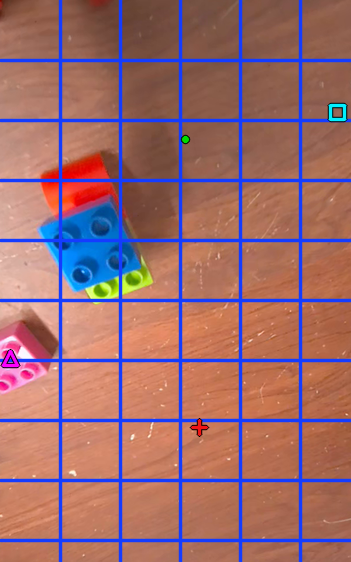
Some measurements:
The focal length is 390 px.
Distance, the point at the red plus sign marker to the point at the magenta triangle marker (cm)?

That's roughly 14.1 cm.

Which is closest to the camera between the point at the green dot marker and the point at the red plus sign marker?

The closer one is the point at the green dot marker.

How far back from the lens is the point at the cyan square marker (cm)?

Depth: 22.3 cm.

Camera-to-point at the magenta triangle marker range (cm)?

I'd estimate 23.6 cm.

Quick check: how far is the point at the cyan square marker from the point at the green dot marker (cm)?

Somewhere around 7.9 cm.

